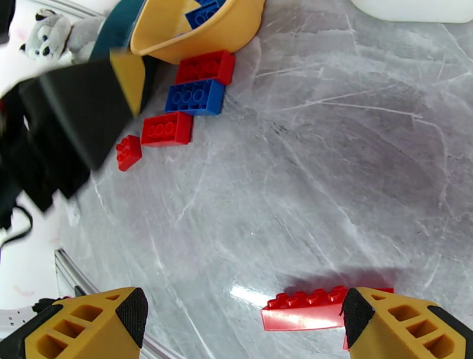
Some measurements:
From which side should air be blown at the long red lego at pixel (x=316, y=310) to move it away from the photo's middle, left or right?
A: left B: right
A
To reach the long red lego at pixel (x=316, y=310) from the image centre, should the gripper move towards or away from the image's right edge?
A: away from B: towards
B
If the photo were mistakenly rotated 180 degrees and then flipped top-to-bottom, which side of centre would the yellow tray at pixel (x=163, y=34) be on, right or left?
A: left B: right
B
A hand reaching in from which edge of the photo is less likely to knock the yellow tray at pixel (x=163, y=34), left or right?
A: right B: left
A
